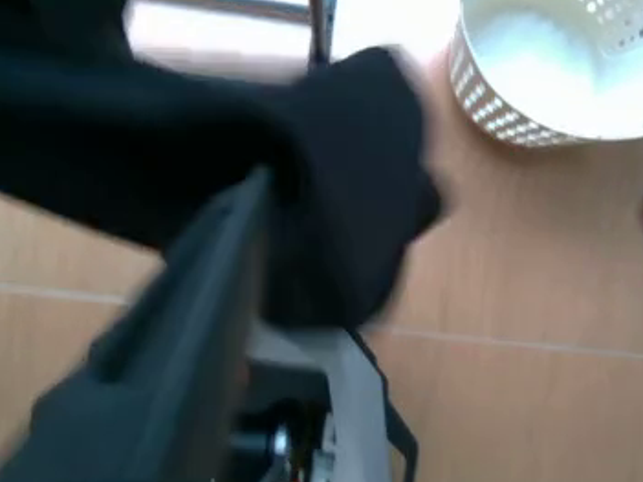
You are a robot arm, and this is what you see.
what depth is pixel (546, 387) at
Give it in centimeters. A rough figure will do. 120cm
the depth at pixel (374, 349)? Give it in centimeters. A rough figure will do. 120cm
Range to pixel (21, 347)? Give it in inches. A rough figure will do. 48in
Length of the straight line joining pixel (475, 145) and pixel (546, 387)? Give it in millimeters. 528mm
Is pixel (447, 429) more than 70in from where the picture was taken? no
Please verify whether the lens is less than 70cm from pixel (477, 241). no
